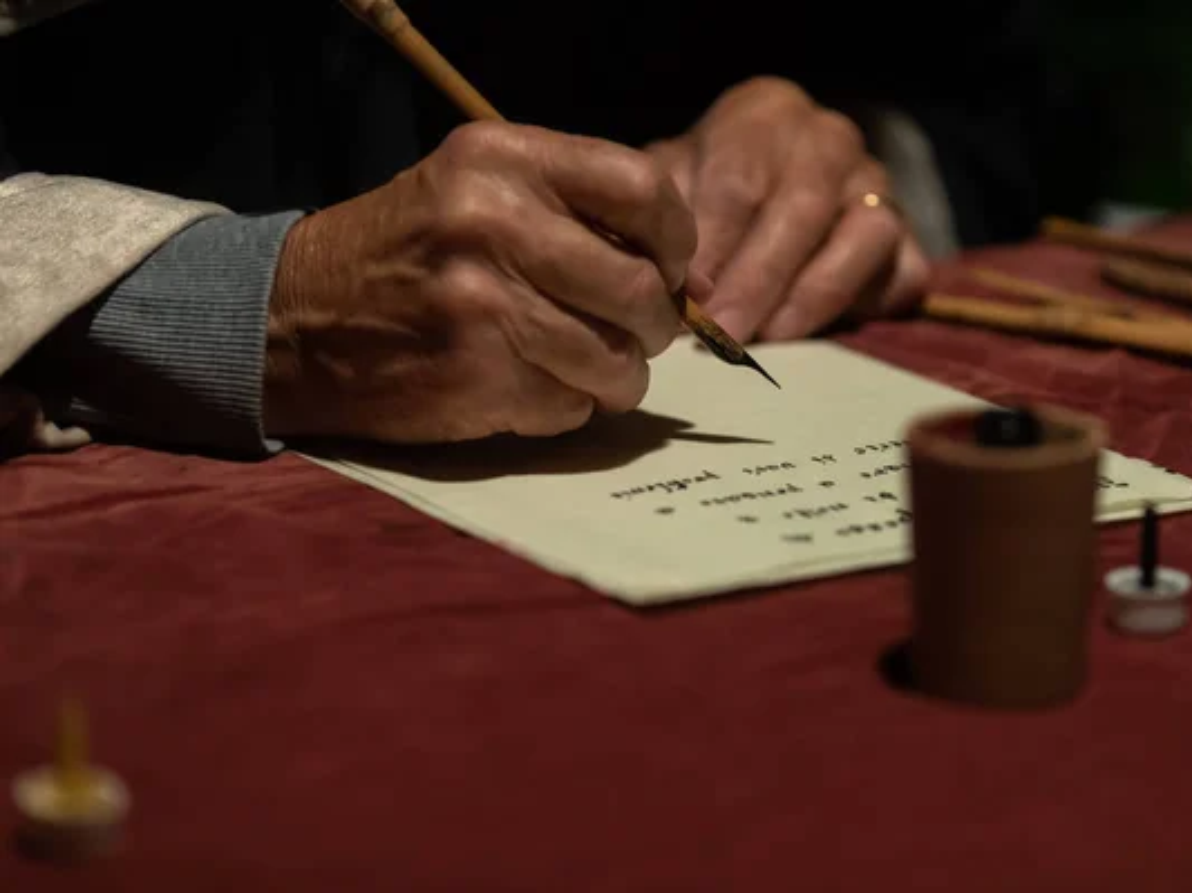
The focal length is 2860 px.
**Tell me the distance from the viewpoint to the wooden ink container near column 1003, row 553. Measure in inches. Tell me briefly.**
That's 21.7 inches.

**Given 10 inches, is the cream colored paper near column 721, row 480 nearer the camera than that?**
No.

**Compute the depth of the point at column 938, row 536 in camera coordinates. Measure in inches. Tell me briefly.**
It's 21.9 inches away.

